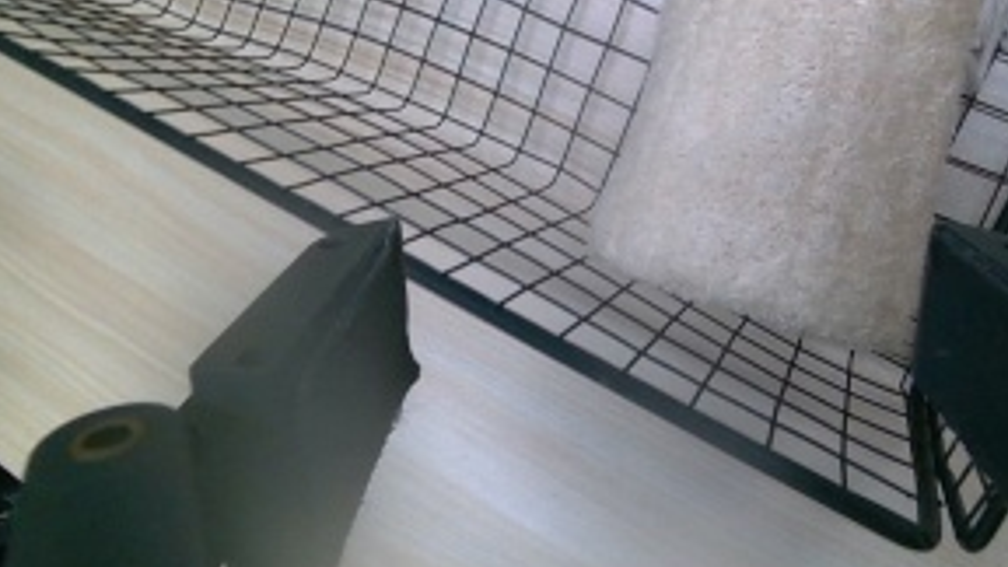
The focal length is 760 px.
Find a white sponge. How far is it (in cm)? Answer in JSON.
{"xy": [768, 197], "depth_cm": 13.1}
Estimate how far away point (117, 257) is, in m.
0.28
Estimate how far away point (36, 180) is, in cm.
29.7
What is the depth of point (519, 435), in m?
0.23
